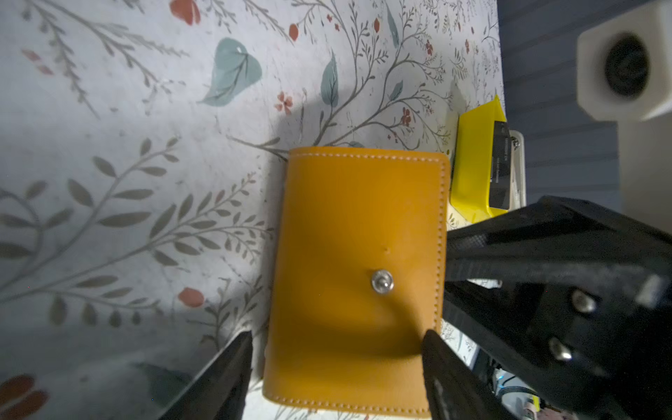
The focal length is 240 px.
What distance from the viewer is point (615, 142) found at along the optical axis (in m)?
0.43

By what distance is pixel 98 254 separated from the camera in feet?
0.24

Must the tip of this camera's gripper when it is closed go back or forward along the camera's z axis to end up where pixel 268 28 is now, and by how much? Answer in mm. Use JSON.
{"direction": "forward", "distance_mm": 21}

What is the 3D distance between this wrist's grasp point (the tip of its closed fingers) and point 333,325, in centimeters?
0.7

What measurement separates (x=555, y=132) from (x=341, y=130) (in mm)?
556

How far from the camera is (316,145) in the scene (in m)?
0.14

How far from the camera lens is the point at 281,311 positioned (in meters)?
0.10

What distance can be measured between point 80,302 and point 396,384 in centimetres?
11.3

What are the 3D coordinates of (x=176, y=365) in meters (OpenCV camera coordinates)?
(-0.060, 0.054, 0.088)

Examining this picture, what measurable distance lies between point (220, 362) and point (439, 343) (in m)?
0.07

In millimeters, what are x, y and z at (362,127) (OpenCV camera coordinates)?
(18, -54, 165)

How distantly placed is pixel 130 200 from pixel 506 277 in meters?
0.14

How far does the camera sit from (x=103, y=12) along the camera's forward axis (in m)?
0.07

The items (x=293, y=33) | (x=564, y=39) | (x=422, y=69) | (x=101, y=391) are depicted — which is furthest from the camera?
(x=564, y=39)

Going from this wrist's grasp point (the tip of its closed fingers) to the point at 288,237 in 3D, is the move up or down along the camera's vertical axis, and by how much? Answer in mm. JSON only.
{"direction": "up", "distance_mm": 40}

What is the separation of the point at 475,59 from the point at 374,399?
1.375 feet

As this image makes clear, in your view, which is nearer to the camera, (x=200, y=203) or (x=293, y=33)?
(x=200, y=203)

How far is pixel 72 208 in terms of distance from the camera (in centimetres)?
7.0

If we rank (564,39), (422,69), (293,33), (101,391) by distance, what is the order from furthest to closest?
(564,39)
(422,69)
(293,33)
(101,391)

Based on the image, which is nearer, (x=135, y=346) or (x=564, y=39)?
(x=135, y=346)

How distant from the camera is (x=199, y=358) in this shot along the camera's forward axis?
0.307 feet

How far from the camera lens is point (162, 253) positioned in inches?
3.36

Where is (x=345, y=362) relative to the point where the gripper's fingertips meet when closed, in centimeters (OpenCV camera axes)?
(0.5, 0.8, 0.4)

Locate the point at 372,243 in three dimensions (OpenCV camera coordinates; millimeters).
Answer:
(15, 13, 99)

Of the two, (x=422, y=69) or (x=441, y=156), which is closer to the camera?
(x=441, y=156)

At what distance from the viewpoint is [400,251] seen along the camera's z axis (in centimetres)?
9.9
